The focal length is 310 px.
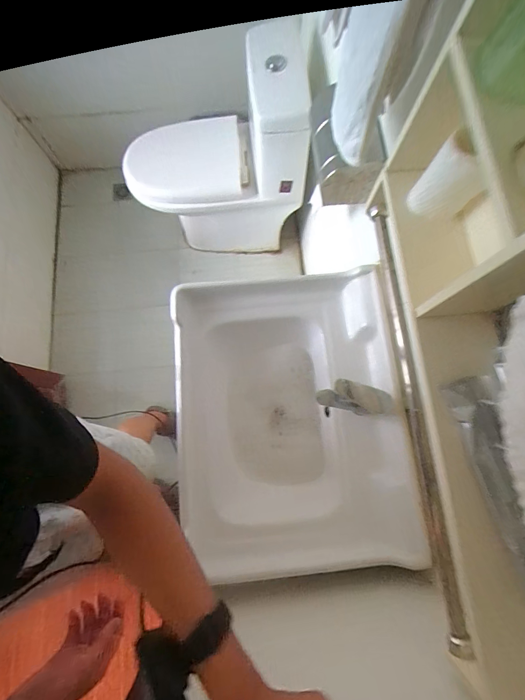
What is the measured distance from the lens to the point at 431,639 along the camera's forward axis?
18.13 inches

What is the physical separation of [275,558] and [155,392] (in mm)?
1178

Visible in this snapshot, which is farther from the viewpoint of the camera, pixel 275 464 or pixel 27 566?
pixel 275 464

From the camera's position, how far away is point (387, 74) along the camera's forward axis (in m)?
0.408

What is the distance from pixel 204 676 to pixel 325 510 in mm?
378

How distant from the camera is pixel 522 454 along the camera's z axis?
0.746ft

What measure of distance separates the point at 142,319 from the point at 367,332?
1.172m

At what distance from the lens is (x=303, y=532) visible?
616 mm

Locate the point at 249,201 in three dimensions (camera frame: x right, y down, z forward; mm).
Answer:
(-47, -554, 1162)

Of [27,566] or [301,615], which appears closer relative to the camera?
[27,566]

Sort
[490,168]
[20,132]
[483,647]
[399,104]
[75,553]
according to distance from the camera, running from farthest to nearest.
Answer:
[20,132], [75,553], [399,104], [483,647], [490,168]

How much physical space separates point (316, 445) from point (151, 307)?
114.1 centimetres

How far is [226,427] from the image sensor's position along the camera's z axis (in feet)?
2.492

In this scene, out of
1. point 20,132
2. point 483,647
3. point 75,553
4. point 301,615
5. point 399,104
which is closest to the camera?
point 483,647

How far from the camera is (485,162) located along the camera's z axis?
10.57 inches

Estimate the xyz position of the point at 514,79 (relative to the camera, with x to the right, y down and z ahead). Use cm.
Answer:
(22.0, -23.6, 27.3)

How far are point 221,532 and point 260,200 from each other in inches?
43.06

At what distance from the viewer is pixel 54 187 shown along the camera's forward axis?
5.120 ft

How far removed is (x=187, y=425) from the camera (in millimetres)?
764

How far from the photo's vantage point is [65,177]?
1.553 metres

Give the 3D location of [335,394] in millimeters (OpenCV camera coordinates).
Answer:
(137, 84, 582)

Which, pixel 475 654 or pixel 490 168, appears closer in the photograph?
pixel 490 168

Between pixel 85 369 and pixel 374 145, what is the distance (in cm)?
149.7
